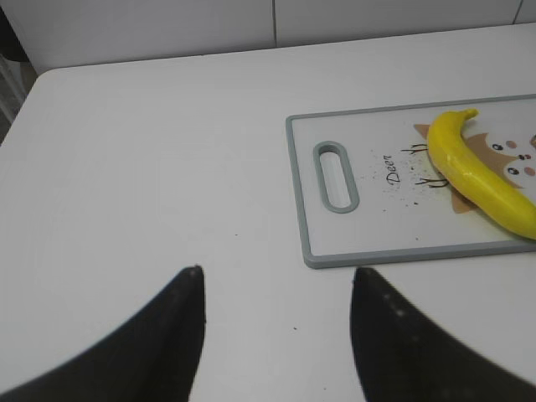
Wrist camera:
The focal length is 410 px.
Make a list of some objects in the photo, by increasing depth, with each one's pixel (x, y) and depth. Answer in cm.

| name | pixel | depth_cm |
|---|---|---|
| white cutting board | [398, 217] | 42.6 |
| yellow banana | [448, 152] | 43.7 |

